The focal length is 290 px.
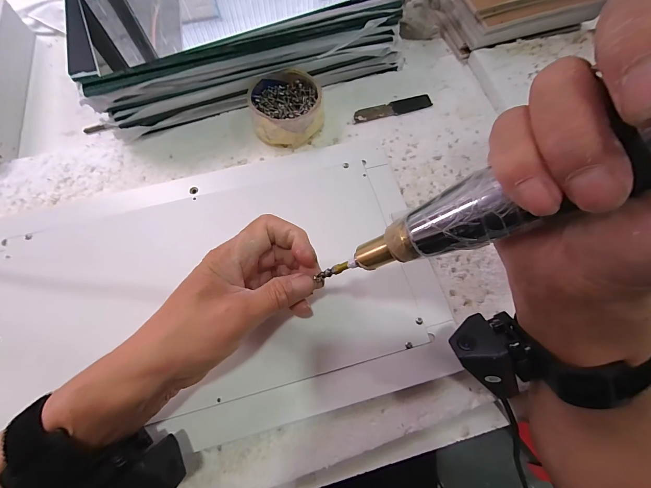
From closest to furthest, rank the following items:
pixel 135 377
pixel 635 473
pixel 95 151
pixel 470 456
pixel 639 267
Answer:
pixel 639 267 → pixel 135 377 → pixel 635 473 → pixel 95 151 → pixel 470 456

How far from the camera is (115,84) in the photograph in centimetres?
30.6

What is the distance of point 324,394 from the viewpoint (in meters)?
0.241

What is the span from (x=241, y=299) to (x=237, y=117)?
26.1cm

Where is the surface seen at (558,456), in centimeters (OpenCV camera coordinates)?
(17.7, 16.2, 22.3)

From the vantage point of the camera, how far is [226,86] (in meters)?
0.347

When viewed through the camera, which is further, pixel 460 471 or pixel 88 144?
pixel 460 471

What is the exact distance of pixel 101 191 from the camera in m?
0.330

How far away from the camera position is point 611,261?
113mm

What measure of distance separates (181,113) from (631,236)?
1.332ft

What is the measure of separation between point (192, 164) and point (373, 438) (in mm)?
338

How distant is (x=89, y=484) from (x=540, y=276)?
286 mm

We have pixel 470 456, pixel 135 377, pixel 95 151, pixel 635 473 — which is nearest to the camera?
pixel 135 377

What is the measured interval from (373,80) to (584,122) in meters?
0.352

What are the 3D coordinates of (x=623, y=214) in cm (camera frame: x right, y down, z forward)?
(10.8, -1.1, 10.7)

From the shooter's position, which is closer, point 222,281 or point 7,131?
point 222,281

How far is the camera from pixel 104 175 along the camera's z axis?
33.8 centimetres

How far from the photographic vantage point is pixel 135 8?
3.239 feet

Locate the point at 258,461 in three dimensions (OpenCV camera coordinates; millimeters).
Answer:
(-53, 175, 236)

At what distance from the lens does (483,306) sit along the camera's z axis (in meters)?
0.281

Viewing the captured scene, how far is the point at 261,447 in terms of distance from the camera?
0.787ft

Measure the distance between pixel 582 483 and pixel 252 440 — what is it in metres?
0.250

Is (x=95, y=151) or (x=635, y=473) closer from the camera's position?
(x=635, y=473)
